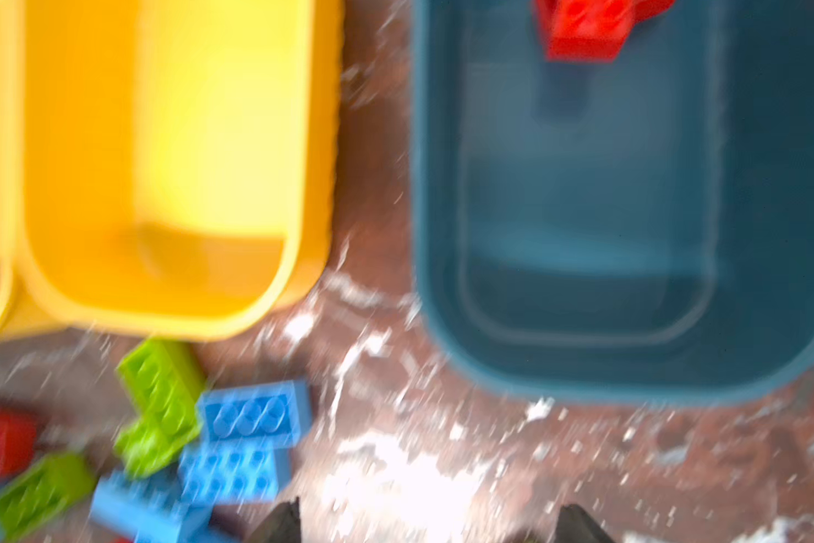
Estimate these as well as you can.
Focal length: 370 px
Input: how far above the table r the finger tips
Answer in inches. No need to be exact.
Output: 5in.
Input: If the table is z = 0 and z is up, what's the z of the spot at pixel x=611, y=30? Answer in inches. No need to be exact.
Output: 2in.
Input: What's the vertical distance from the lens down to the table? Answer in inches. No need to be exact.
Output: 9in.
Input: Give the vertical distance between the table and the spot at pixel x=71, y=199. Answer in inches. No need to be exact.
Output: 2in.
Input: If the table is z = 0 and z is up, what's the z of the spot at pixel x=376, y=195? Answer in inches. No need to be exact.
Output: 0in.
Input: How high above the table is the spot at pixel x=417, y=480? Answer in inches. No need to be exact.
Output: 0in.
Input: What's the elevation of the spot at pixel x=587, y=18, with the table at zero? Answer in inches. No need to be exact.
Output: 2in.
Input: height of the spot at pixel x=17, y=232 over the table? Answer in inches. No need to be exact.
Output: 3in.
